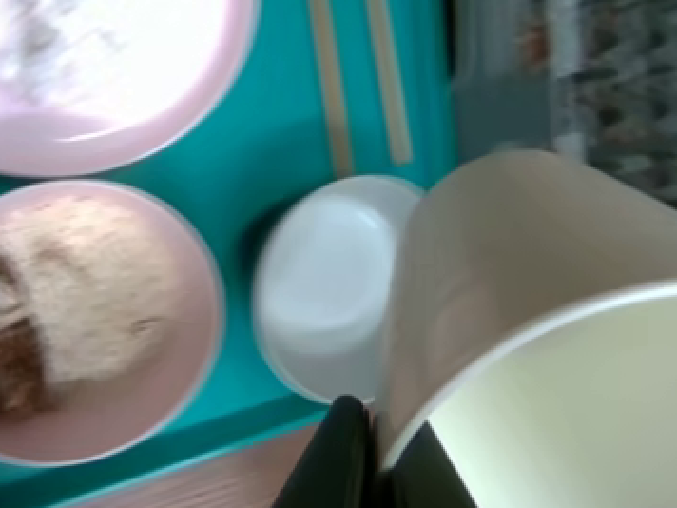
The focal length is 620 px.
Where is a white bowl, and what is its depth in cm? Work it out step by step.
Location: (320, 282)
Opposite edges: (303, 395), (351, 177)
Size in pixels = √((351 − 303)² + (395 − 177)²) = 223 px
Actual size ≈ 11.9 cm
Distance = focal length × actual size / size in pixels = 620 × 11.9 / 223 = 33.1 cm
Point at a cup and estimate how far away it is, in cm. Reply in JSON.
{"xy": [660, 360], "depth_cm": 11.3}
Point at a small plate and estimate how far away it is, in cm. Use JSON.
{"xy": [61, 320], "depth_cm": 27.7}
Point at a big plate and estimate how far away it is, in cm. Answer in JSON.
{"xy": [164, 73], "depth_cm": 29.4}
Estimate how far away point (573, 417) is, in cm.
12.0
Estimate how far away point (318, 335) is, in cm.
34.9
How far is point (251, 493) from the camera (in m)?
0.349
